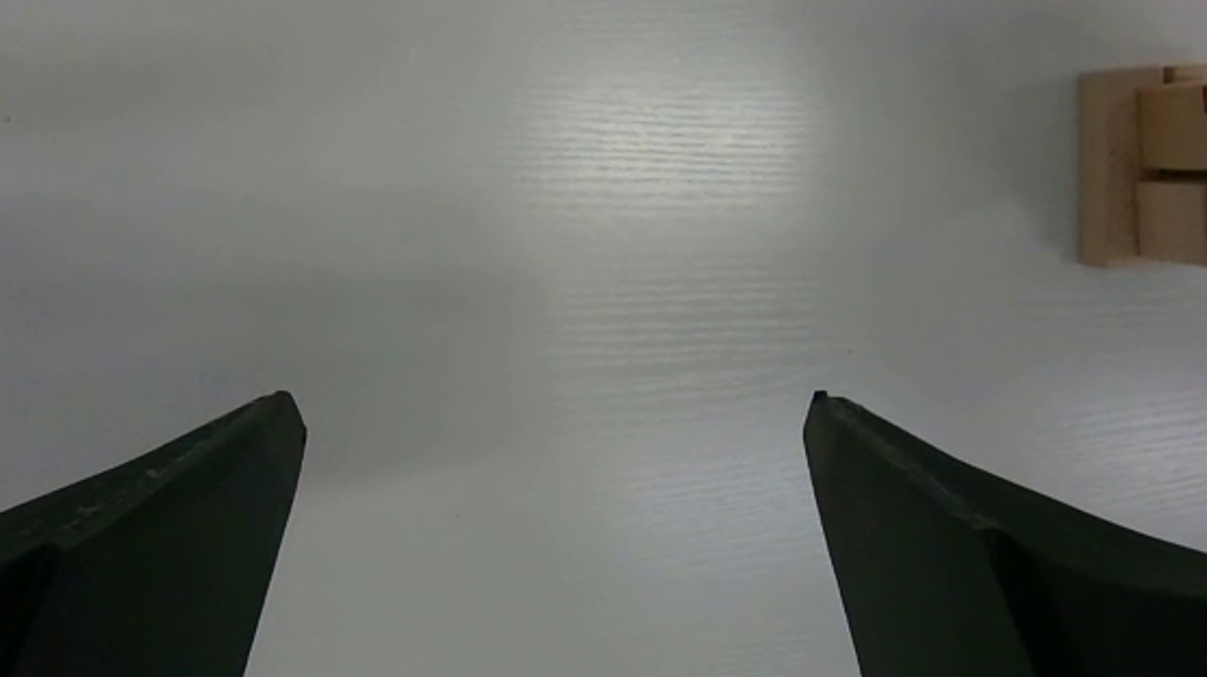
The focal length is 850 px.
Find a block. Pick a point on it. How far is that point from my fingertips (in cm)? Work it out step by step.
Where the fingertips would meet: at (549, 411), depth ≈ 14.9 cm
Block: at (1184, 211), depth ≈ 30.2 cm
Forward = object depth - fingertip depth = 30.2 - 14.9 = 15.3 cm
Right of the fingertips ≈ 22.0 cm
Down from the fingertips ≈ -5.2 cm
Straight-line distance = √(forward² + right² + down²) = √(15.3² + 22.0² + (-5.2)²) = 27.3 cm
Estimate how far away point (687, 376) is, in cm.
31.4
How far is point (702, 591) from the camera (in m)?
0.33
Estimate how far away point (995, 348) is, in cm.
33.7
